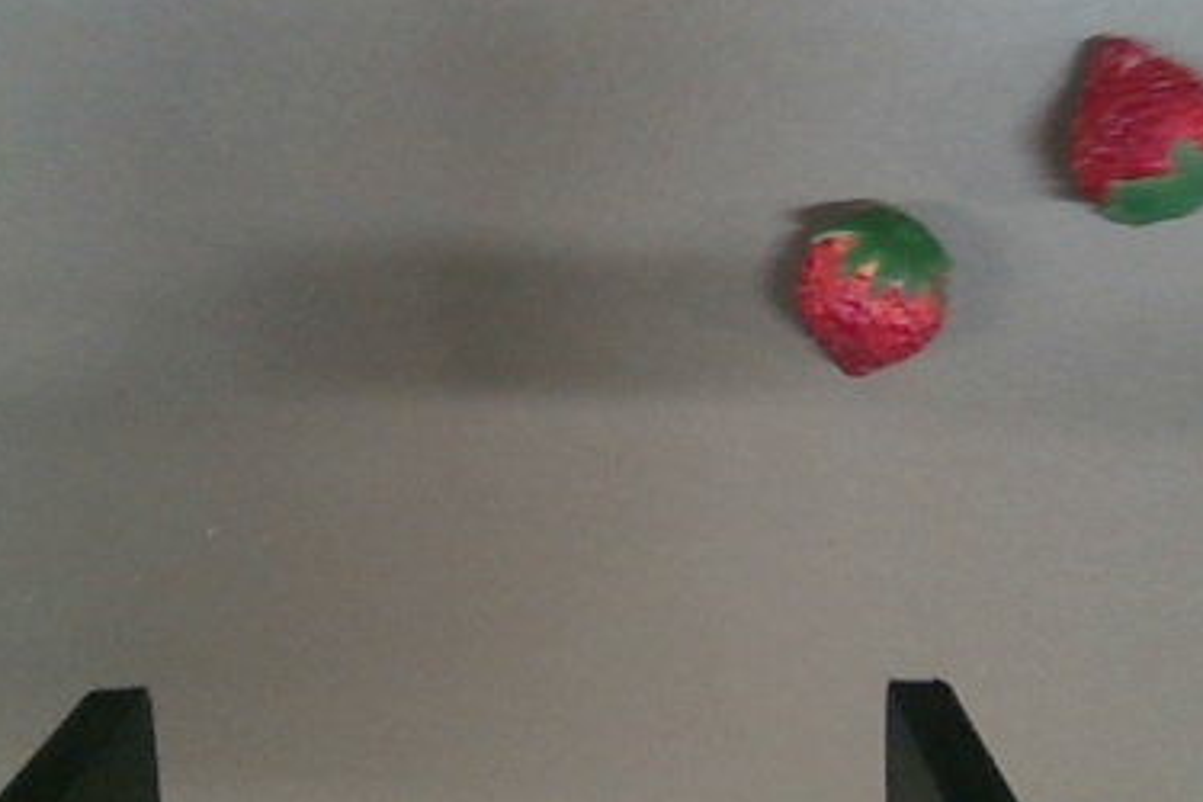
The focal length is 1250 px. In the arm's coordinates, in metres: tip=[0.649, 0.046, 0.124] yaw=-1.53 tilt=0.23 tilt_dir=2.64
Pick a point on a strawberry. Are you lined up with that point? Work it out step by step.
Strawberry: pixel (1156, 142)
Spot straight below the gripper: (618, 337)
Error right in the picture ~ 0.106 m
Error up in the picture ~ 0.054 m
Picture right, in the arm's axes = (cos(yaw), sin(yaw)) = (cos(-1.53), sin(-1.53)) = (0.041, -0.999)
Picture up, in the arm's axes = (-sin(yaw), cos(yaw)) = (0.999, 0.041)
Move = error right * picture right + error up * picture up = 0.106 * (0.041, -0.999) + 0.054 * (0.999, 0.041) = (0.058, -0.104) m
Target = tip + move = (0.649, 0.046) + (0.058, -0.104) = (0.707, -0.058) m
Distance to move = sqrt(0.058**2 + (-0.104)**2) = 0.119 m
Lined up (within 0.02 m)? 0.119 >= 0.02, so no
